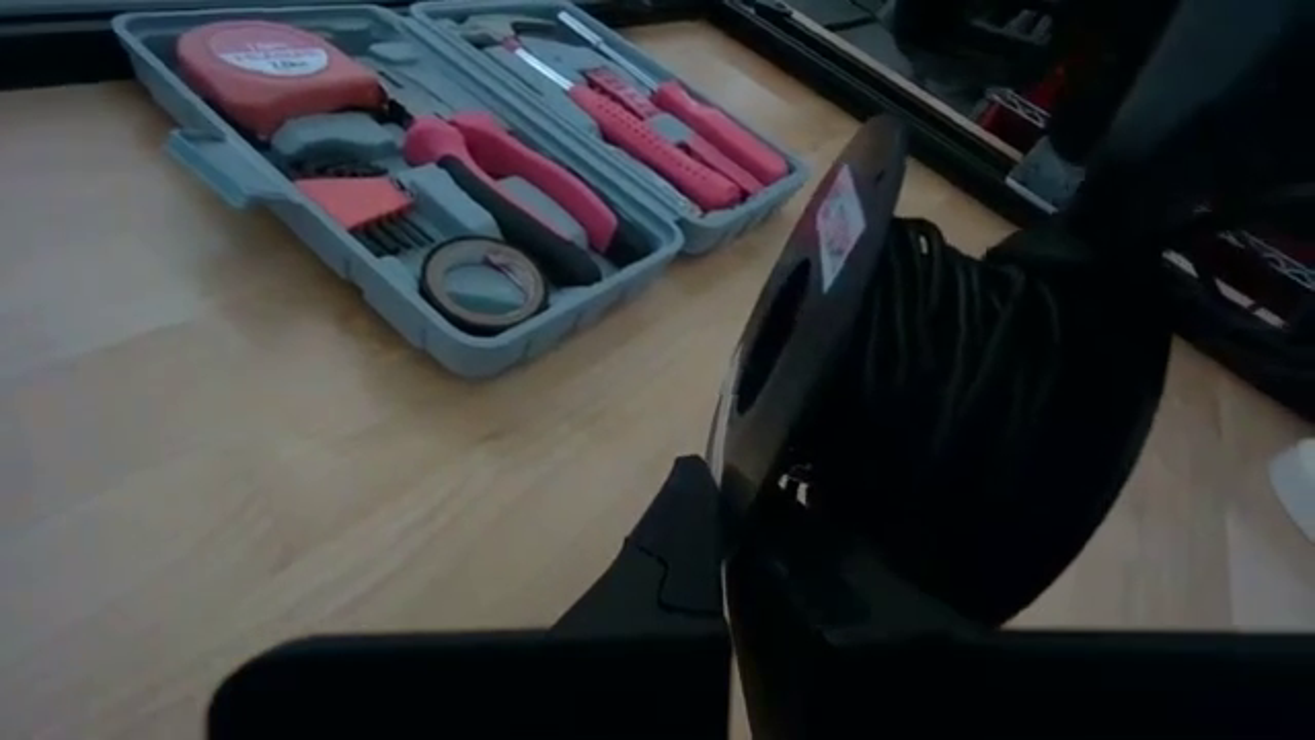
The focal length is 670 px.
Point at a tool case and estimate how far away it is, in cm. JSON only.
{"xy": [442, 153], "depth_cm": 27.4}
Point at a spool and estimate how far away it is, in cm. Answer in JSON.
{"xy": [935, 434], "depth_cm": 10.0}
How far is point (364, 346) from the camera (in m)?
0.22
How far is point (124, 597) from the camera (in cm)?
15.2
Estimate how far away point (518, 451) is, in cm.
21.9
